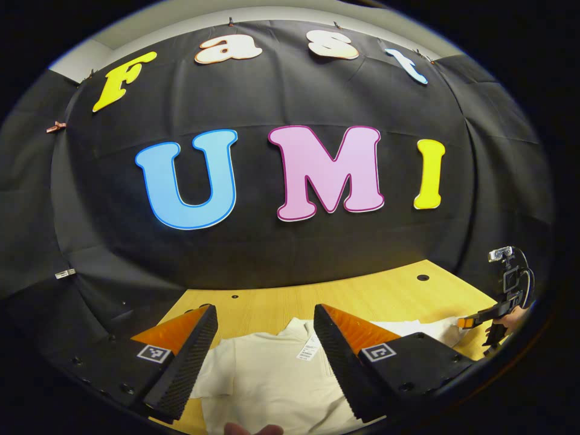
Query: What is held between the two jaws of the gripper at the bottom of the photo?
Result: Nothing clearly gripped
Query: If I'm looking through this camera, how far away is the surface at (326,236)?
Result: About 0.612 m.
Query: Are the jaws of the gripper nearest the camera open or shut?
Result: The jaws are open, with a wide gap between them.
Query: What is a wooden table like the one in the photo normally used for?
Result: It gives a flat surface for putting things on or working at.
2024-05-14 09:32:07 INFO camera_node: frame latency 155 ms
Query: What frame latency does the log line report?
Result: The log line reports a frame latency of 155 ms.
